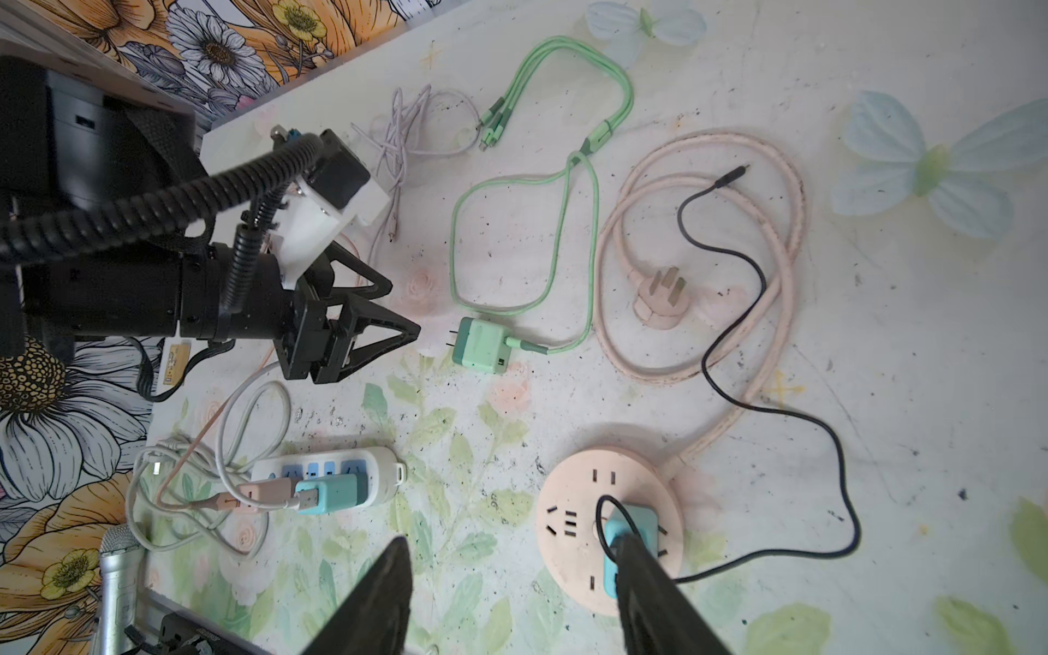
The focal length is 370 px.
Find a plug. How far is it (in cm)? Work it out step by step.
Pixel: (660, 305)
Edges: (649, 277), (676, 325)
Apparent span = √((676 - 649)² + (325 - 277)²) = 55 px
Real span ≈ 3.7 cm
Depth = focal length × real span / apparent span = 370 × 3.7 / 55 = 24.9 cm
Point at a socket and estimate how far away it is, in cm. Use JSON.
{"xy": [598, 471], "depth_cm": 25.8}
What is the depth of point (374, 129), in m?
0.466
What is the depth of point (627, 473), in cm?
24.9
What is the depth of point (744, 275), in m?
0.263
